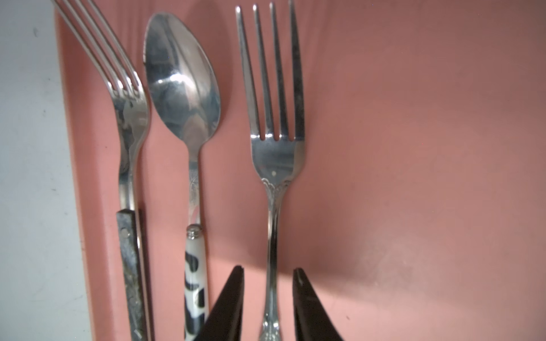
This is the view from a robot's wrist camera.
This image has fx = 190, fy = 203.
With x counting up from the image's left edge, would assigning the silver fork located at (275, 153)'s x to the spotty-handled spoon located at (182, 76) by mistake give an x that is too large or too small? too large
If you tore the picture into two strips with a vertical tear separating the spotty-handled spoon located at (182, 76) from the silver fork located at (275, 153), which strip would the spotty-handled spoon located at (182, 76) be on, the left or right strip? left
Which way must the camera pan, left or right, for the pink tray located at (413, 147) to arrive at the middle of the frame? right
